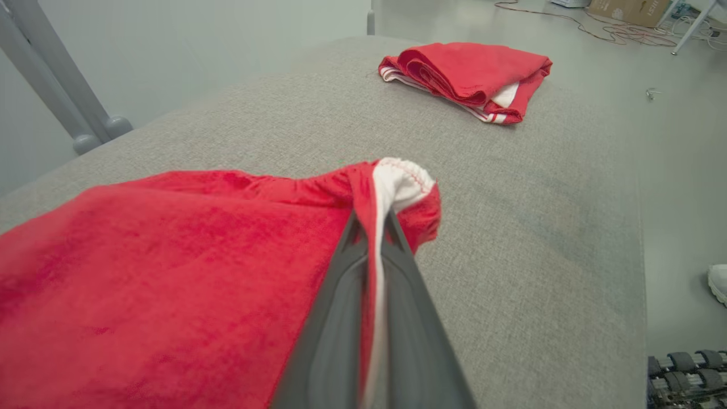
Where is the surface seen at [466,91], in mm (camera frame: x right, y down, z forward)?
(103, -109, 285)

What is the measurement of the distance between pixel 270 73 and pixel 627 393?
0.43m

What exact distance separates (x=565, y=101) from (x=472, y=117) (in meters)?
0.14

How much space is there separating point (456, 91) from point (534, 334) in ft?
0.76

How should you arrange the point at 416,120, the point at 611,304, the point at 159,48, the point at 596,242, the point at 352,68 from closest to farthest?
the point at 611,304
the point at 596,242
the point at 416,120
the point at 352,68
the point at 159,48

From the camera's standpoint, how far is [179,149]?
9.05 inches

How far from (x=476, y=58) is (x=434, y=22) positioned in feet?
6.62

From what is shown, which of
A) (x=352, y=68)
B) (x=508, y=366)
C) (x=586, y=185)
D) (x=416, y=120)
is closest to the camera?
(x=508, y=366)

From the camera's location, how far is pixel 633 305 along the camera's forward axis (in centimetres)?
15.9

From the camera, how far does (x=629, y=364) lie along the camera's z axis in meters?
0.14

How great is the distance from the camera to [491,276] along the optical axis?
0.17 meters

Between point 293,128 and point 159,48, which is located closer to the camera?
point 293,128

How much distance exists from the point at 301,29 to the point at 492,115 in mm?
707

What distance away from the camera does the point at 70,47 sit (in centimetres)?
39.6

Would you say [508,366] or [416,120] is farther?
[416,120]

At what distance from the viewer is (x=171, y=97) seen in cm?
55.6

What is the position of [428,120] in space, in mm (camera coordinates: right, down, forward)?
(64, -78, 283)

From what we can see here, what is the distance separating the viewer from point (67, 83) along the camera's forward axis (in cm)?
40.6

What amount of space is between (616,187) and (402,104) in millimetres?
208

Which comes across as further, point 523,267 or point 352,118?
point 352,118

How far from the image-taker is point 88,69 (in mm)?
426

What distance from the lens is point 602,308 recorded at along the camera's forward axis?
0.16 metres

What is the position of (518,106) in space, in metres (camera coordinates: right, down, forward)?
(0.156, -0.093, 0.281)
